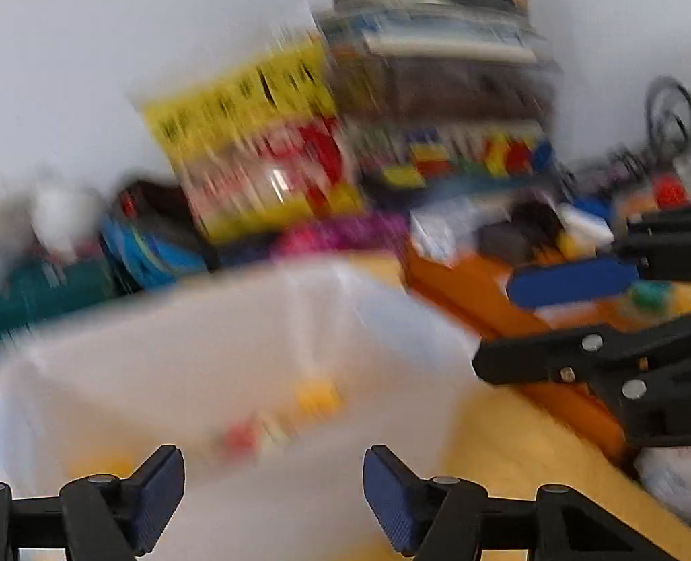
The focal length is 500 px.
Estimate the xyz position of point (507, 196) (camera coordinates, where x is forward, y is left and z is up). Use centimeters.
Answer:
(62.6, -21.2, 11.1)

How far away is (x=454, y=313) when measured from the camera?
54.9 centimetres

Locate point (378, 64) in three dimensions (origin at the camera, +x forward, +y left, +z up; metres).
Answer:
(0.535, -0.043, 0.245)

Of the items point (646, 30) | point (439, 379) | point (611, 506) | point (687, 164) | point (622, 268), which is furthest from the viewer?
point (646, 30)

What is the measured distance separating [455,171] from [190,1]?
16.88 inches

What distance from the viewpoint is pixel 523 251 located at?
490 mm

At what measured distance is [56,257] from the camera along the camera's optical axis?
562 mm

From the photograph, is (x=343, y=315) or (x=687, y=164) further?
(x=687, y=164)

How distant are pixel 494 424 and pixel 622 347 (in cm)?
30.1

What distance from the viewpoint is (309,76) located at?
0.629 m

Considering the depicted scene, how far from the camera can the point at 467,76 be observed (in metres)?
0.613

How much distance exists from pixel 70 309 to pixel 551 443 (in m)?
0.515

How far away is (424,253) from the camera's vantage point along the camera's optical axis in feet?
1.762

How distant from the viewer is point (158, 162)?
2.227 feet

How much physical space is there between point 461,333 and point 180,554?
0.204 meters

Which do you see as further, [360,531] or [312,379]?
[312,379]

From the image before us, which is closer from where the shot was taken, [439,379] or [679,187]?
[439,379]

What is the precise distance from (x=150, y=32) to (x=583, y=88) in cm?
61.0

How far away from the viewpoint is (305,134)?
0.597 metres

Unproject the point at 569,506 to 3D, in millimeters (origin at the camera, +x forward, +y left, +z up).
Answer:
(85, -46, -42)

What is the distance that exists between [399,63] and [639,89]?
343 millimetres

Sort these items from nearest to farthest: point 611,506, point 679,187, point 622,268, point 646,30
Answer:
point 622,268 → point 611,506 → point 679,187 → point 646,30

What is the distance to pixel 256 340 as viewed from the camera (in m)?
0.386
